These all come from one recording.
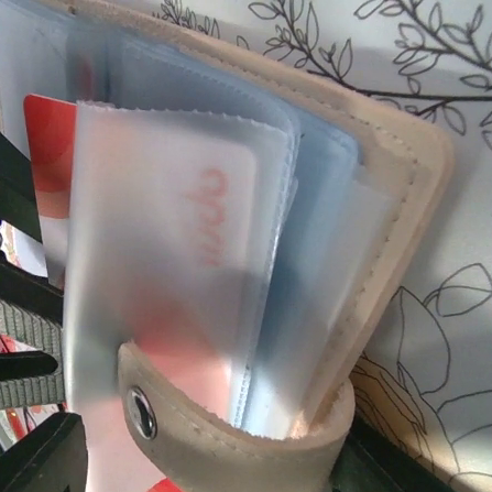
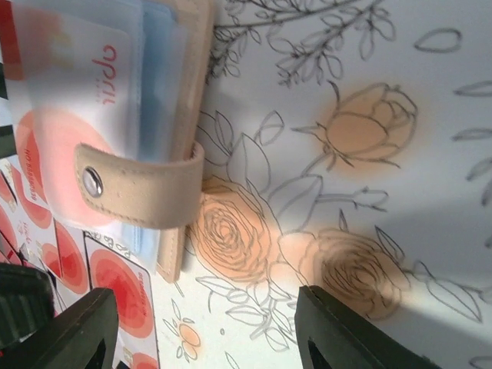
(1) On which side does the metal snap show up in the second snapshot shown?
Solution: left
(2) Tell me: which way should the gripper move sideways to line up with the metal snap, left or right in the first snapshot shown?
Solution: left
